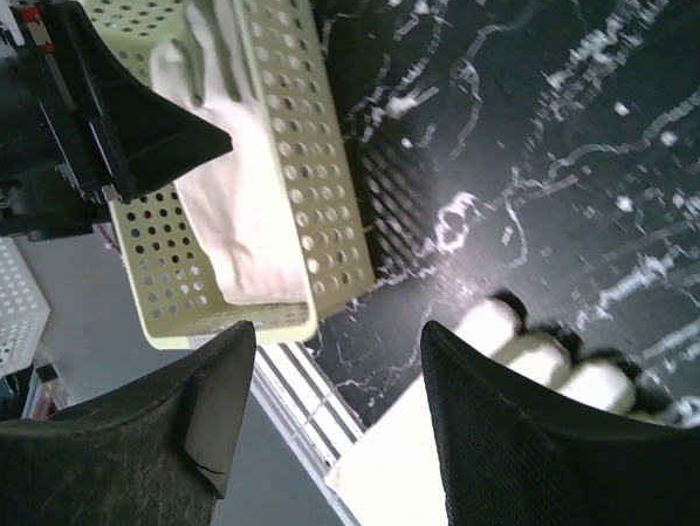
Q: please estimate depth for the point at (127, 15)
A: Its depth is about 0.386 m.
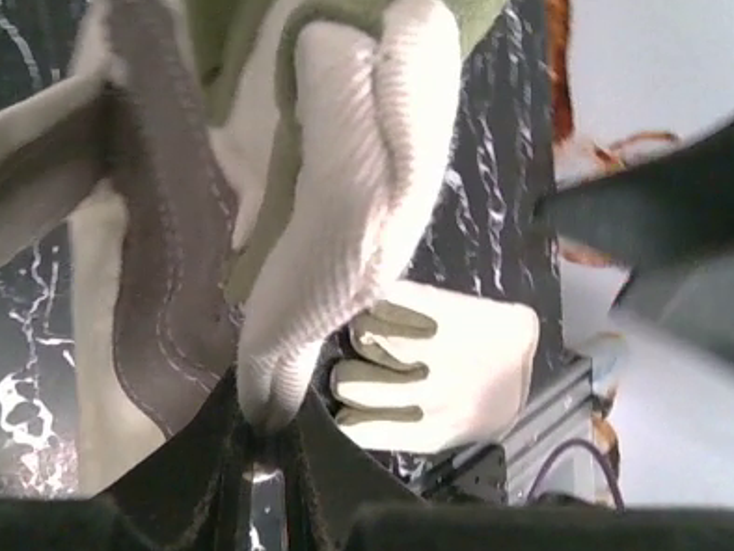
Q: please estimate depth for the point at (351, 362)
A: Its depth is about 0.523 m.
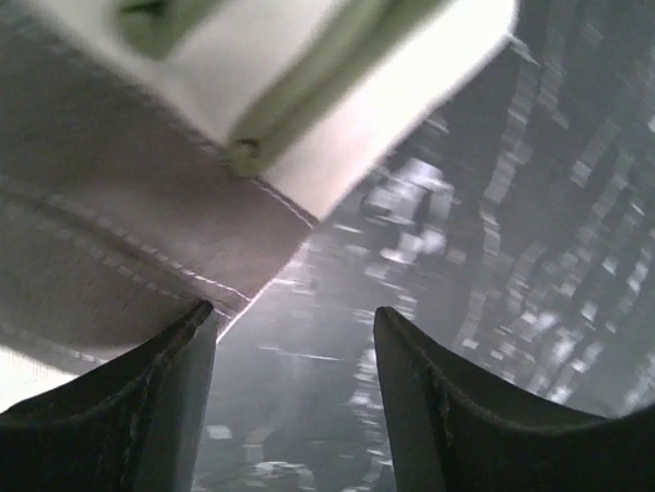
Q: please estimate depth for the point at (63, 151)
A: Its depth is about 0.106 m.
